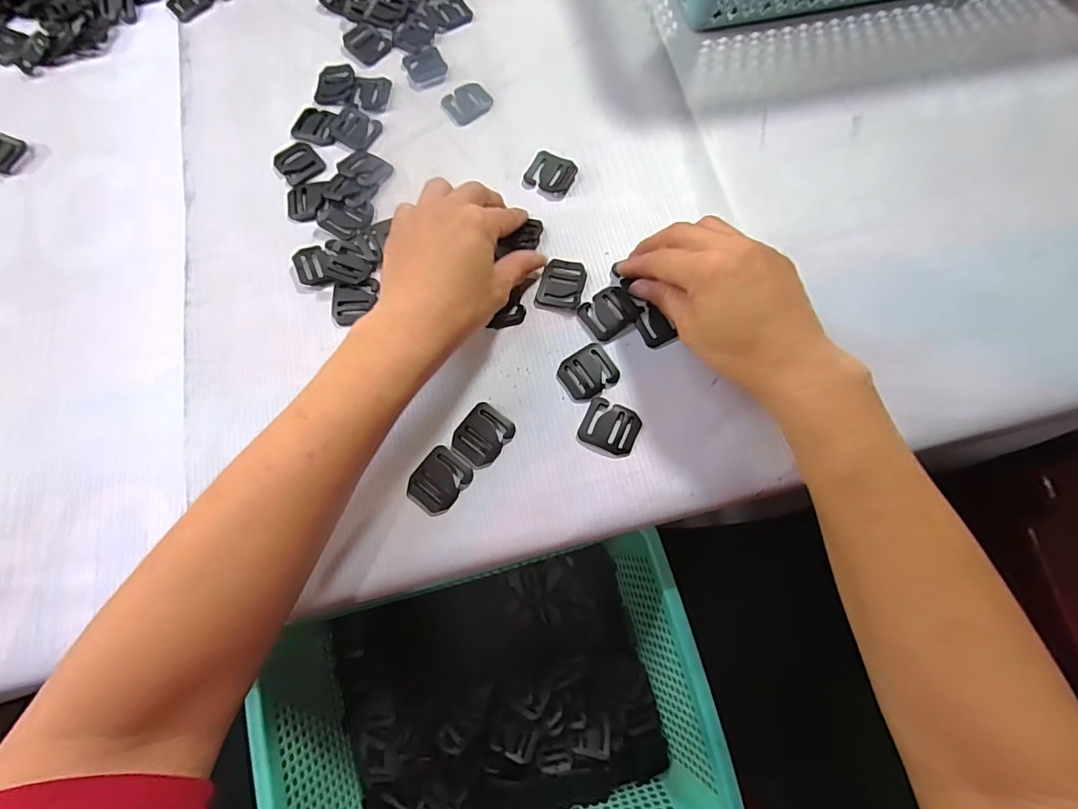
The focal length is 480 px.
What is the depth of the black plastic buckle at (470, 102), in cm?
38.1
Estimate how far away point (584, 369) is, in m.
0.311
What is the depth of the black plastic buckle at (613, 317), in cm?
32.4
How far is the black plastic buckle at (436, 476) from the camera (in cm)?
29.3
